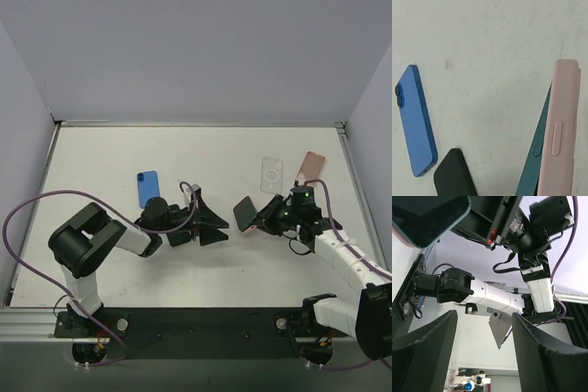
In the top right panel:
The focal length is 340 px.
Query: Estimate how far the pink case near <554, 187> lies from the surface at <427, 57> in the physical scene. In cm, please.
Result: 34.2 centimetres
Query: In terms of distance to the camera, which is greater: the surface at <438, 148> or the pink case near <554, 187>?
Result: the surface at <438, 148>
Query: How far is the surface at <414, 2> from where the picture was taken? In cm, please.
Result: 43.2 centimetres
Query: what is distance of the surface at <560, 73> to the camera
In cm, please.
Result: 11.8 centimetres
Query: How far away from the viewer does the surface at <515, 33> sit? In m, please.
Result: 0.281 metres
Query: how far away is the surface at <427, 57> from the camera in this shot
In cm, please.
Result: 42.4 centimetres
